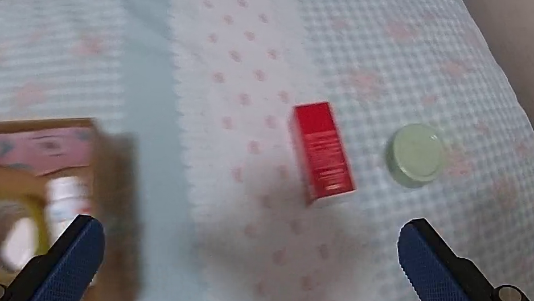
Prompt: If the red packet located at (320, 155) is to end up where the white bottle located at (68, 194) is now, must it go left or right in the camera view?
Response: Left.

Prompt: Reading the photo left to right like a line of English text, do you come to the white bottle located at (68, 194) after or before the photo's centre?
Response: Before.

